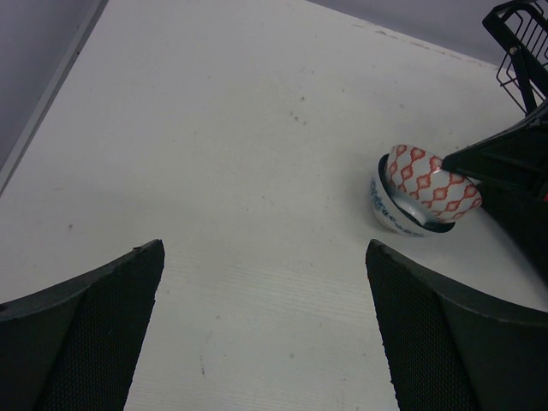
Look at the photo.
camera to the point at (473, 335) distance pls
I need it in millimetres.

about 71mm

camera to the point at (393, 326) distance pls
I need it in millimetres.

about 112mm

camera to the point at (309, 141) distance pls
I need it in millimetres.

about 467mm

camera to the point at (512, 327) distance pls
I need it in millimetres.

about 62mm

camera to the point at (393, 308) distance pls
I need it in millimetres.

about 112mm

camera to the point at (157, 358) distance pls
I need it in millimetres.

about 342mm

